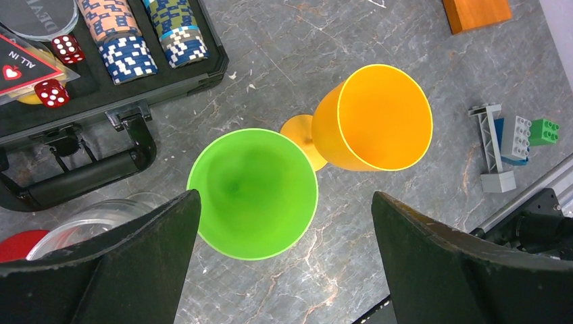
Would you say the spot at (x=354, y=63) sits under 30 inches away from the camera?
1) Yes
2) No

1

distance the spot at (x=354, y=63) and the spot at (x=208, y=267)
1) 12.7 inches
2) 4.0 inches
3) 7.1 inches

1

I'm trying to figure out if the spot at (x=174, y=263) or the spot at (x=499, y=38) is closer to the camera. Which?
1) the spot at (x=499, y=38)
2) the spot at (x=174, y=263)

2

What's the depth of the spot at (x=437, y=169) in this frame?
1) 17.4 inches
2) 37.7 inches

1

